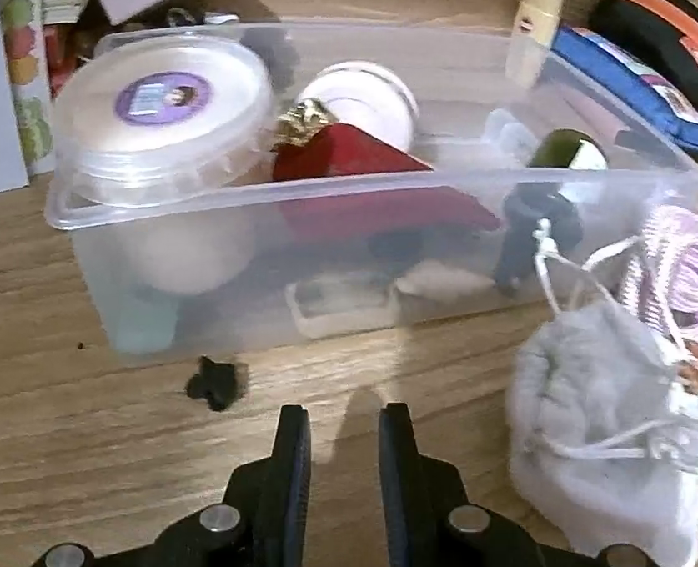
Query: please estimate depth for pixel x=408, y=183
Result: 14.6 cm
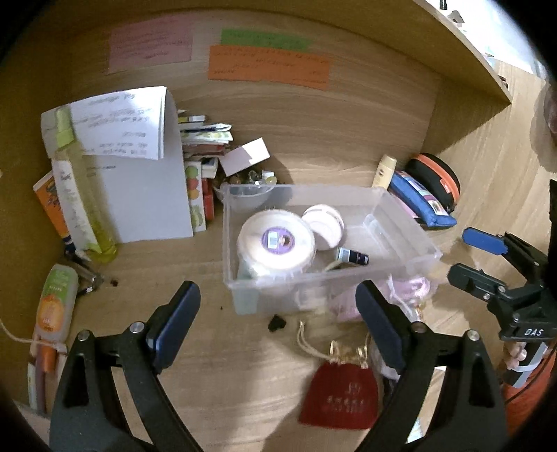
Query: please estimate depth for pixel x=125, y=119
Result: 14.4 cm
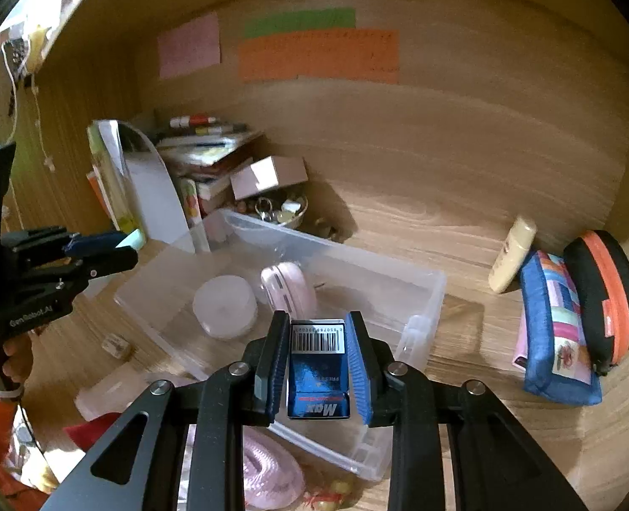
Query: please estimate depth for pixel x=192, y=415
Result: 6.3 cm
